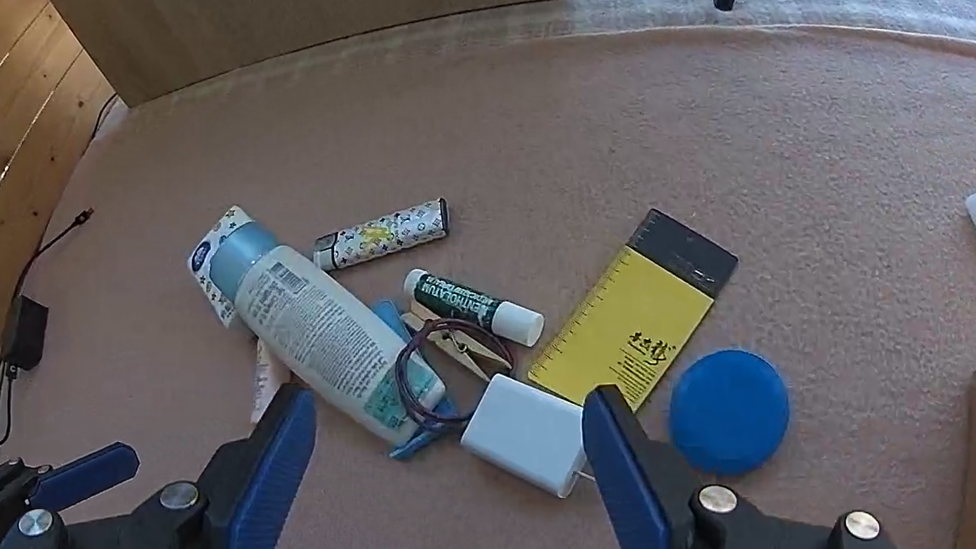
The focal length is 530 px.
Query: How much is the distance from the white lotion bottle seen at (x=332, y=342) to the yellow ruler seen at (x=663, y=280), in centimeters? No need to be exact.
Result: 15 cm or so.
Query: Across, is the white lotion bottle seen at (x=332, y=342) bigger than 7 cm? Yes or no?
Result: no
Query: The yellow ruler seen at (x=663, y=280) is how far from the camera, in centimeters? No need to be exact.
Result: 22 cm, roughly.
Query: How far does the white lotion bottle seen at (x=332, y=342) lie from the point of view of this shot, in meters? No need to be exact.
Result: Somewhere near 0.23 m.
